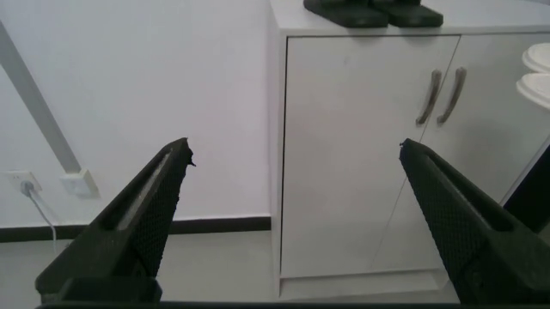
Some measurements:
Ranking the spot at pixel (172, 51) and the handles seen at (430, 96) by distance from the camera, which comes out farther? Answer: the spot at pixel (172, 51)
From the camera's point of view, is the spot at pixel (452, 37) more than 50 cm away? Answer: no
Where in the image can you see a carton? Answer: can't see any carton
